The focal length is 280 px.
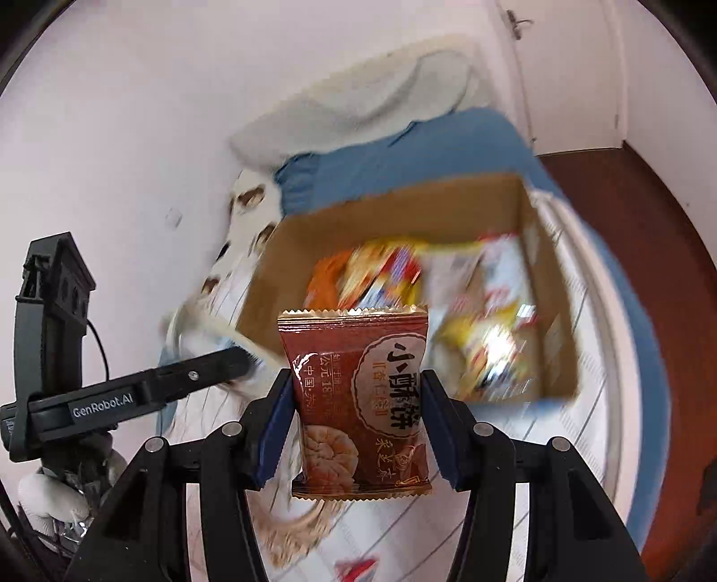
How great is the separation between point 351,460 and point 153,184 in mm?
1378

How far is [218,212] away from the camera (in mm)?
1276

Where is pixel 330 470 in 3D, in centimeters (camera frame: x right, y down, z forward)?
(-1.0, 7.1, 10.1)

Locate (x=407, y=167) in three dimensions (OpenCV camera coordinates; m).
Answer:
(0.218, -0.560, 1.046)

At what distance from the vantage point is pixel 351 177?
1.19 metres

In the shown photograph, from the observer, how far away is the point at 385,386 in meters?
0.10

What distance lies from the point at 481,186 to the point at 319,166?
50.79 inches

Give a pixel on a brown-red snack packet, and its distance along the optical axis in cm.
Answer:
(359, 403), 10.4 cm

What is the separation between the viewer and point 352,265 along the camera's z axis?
1.221 feet

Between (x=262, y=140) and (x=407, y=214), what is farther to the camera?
(x=262, y=140)

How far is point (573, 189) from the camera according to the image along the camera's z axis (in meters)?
1.09

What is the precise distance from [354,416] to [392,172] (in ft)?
3.77

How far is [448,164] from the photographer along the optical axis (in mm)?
947

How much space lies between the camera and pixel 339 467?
0.10 metres

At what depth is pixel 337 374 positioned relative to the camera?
4.14 inches

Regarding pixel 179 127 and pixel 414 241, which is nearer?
pixel 414 241

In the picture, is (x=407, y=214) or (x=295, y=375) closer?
(x=295, y=375)

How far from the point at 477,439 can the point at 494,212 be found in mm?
306
